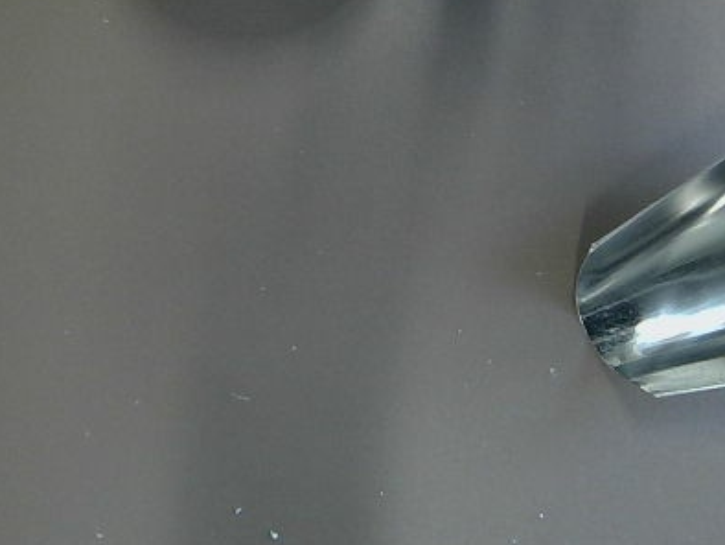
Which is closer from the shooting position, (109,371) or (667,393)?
(667,393)

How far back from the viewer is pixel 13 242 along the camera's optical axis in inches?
15.76

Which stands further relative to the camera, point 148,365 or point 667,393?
point 148,365

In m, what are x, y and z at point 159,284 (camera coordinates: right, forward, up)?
(-0.094, 0.395, -0.005)

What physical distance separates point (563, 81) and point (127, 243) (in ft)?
0.703

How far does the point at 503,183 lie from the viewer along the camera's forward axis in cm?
38.4

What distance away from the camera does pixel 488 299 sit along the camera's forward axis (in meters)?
0.384

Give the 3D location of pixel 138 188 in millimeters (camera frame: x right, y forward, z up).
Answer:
(-104, 396, 39)

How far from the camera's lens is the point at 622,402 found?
379 millimetres

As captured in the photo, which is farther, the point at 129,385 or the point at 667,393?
the point at 129,385

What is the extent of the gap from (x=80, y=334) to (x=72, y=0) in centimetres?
15.8

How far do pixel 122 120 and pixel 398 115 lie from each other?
0.425ft

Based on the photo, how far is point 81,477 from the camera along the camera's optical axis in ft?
1.301

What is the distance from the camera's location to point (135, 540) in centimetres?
39.4

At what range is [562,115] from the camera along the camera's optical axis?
1.254 ft

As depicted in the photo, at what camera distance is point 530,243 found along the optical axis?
38.3 centimetres

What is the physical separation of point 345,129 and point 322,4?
0.060 m

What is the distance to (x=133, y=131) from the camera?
0.397m

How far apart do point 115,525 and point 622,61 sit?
0.314 metres

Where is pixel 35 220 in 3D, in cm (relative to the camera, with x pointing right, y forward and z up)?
(-15.3, 40.0, 2.5)

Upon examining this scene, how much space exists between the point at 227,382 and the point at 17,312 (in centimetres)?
10.4
